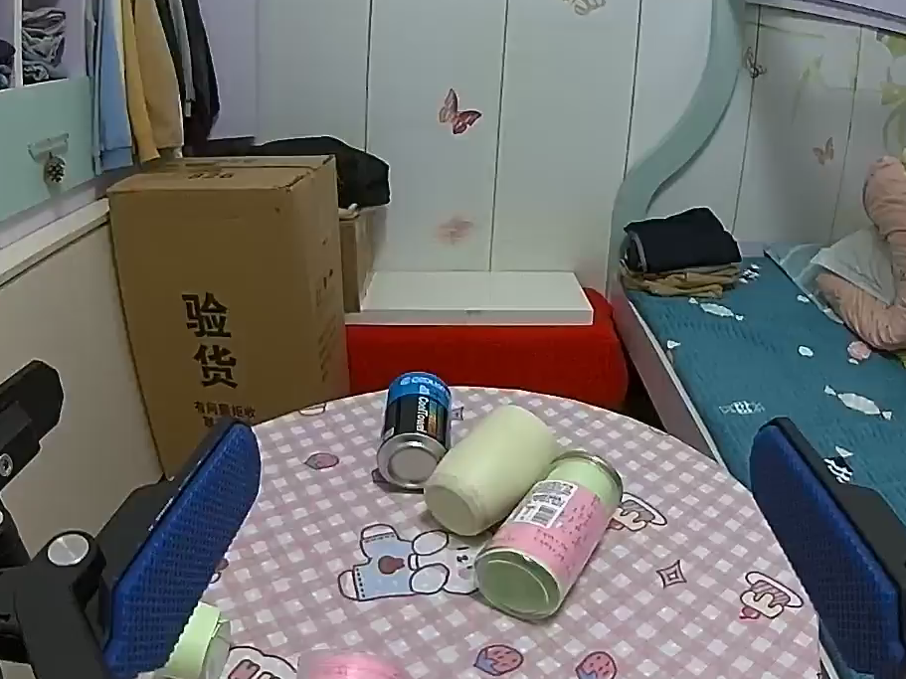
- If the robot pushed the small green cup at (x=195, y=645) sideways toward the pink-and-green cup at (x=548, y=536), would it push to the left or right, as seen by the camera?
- Right.
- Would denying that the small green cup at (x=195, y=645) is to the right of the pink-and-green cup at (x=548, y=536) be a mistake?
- No.
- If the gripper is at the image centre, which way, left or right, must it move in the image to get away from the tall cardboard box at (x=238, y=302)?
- Right.
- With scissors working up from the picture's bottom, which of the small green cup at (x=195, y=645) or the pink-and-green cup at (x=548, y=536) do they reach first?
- The small green cup.
